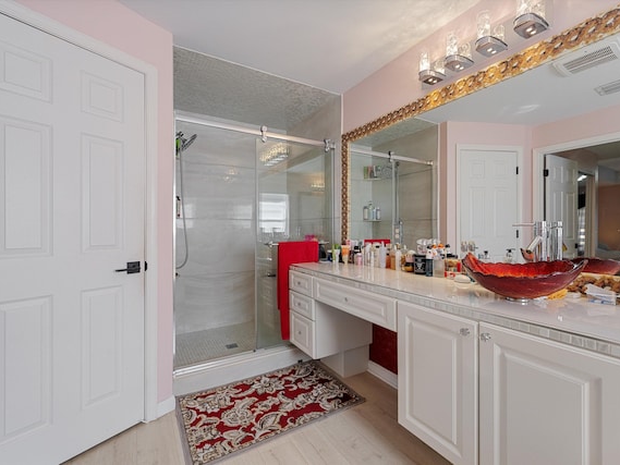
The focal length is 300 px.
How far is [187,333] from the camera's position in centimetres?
302

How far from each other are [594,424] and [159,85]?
2447 millimetres

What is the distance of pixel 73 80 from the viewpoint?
1.49 m

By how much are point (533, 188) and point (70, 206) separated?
7.37 feet

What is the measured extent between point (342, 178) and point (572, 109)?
5.37 feet

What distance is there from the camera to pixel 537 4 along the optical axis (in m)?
1.32

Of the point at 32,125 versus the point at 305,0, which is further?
the point at 305,0

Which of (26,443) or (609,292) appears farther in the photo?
(26,443)

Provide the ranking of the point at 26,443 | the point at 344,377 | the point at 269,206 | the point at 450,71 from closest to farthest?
the point at 26,443, the point at 450,71, the point at 344,377, the point at 269,206

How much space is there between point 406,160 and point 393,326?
1165 millimetres

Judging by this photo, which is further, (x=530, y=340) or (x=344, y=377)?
(x=344, y=377)

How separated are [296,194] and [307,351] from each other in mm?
1353

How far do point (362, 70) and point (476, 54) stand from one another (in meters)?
0.90

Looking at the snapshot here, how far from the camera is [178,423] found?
1.77 m

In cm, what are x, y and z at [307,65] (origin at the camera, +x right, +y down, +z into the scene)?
(-2, -126, 227)

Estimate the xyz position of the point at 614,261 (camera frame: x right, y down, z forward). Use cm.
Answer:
(122, 12, 120)

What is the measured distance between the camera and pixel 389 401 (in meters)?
1.96

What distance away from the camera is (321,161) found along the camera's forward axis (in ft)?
9.26

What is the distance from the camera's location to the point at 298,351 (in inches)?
99.6

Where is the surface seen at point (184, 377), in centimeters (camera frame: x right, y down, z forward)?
(-86, 99, 206)

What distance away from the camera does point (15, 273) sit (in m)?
1.33

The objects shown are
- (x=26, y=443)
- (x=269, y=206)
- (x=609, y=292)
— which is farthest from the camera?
(x=269, y=206)

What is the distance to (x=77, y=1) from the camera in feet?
4.97
